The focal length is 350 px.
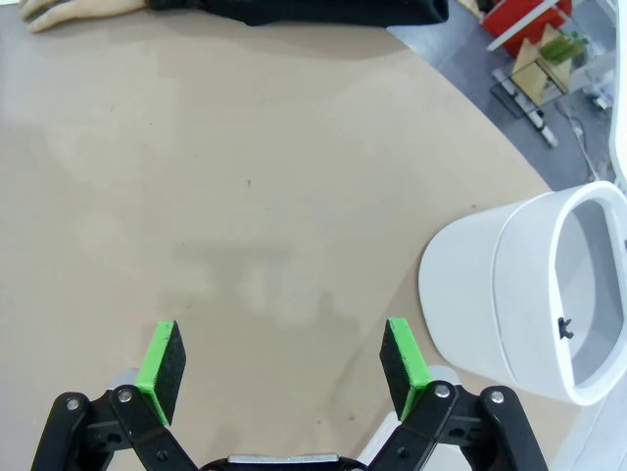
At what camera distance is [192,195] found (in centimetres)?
24.2

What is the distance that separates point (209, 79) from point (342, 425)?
28.8cm

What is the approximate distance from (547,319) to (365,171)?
0.572 feet

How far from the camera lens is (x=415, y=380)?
0.332 ft

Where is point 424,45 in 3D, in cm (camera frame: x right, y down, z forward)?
(50.6, -90.8, 140.0)

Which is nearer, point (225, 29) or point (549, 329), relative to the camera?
point (549, 329)

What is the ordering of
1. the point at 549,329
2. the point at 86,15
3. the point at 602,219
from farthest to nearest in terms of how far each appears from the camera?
the point at 86,15 → the point at 602,219 → the point at 549,329

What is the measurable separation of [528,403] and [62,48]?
1.844ft

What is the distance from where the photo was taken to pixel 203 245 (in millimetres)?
241

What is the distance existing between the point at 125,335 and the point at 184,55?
0.721 feet

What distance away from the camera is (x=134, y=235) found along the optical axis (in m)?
0.230

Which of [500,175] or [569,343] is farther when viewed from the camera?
[500,175]

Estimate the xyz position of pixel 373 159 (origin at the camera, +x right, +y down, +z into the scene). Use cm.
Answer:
(4.8, -6.9, 27.8)

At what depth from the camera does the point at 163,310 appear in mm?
231

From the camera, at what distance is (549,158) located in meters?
1.515

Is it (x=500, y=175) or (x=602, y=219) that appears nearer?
(x=602, y=219)

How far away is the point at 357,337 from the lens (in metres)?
0.262

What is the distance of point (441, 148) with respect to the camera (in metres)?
0.296

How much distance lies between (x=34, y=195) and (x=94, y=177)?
0.055 meters

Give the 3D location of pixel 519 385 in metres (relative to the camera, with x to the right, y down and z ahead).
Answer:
(0.135, 0.092, 0.195)

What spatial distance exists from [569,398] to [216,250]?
0.806ft

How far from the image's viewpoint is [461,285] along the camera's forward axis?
223 mm

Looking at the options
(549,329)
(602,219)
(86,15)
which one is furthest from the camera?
(86,15)
